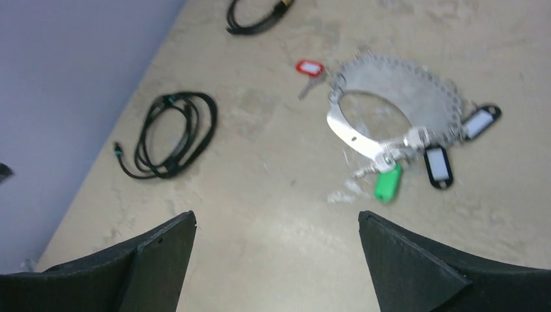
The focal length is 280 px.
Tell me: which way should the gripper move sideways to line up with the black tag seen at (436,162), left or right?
right
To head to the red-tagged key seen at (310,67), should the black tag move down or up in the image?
up
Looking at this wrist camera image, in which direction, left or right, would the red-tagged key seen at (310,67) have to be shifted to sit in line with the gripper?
left
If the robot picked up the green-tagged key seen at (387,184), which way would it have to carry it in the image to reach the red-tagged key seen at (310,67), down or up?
up
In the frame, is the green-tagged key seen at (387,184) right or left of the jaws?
right
